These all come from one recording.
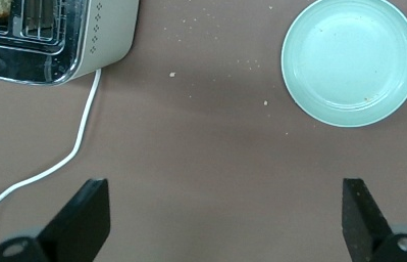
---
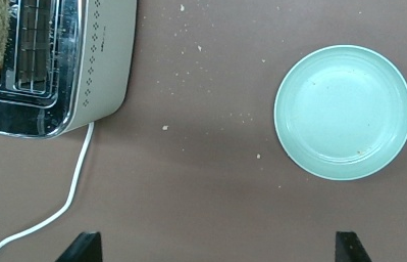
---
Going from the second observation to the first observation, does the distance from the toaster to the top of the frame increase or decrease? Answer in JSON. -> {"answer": "decrease"}
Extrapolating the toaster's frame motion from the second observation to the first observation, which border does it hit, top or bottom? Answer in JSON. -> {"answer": "top"}
